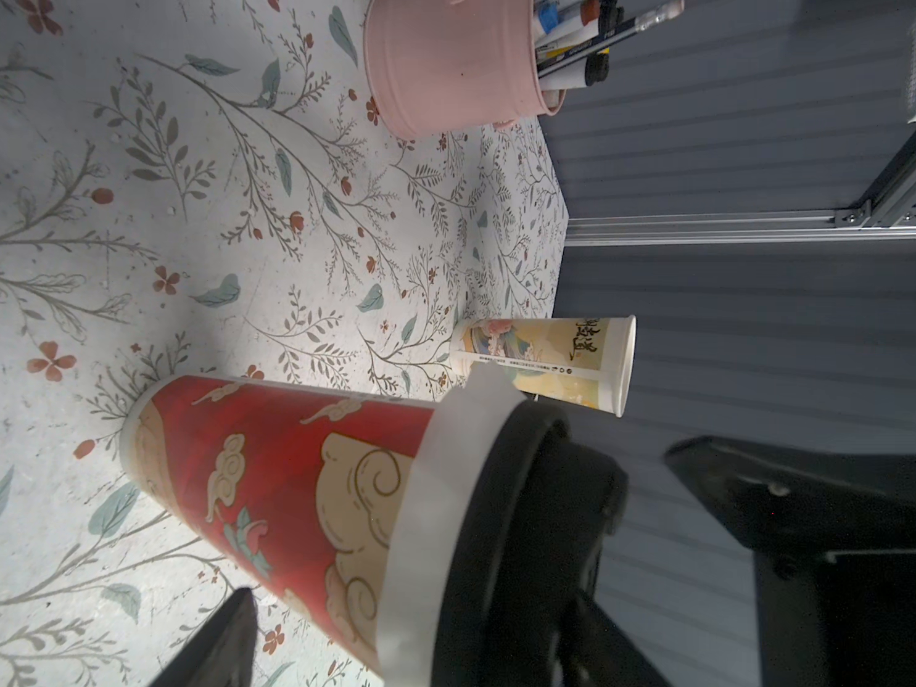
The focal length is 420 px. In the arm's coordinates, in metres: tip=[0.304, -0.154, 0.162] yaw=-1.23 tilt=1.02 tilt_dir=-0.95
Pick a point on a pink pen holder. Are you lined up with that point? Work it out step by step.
Pink pen holder: pixel (448, 52)
Spot straight below the gripper: (341, 574)
Offset right in the picture ≈ 0.193 m
Offset up in the picture ≈ 0.189 m
Picture right, in the arm's axes = (cos(yaw), sin(yaw)) = (cos(-1.23), sin(-1.23)) = (0.334, -0.942)
Picture up, in the arm's axes = (-sin(yaw), cos(yaw)) = (0.942, 0.334)
Move = offset right × picture right + offset up × picture up = 0.193 × (0.334, -0.942) + 0.189 × (0.942, 0.334) = (0.242, -0.119) m
New position = tip + move = (0.304, -0.154) + (0.242, -0.119) = (0.546, -0.273) m
Distance to move = √(0.242² + (-0.119)²) = 0.270 m
Lined up (within 0.02 m)? 0.270 ≥ 0.02, so no
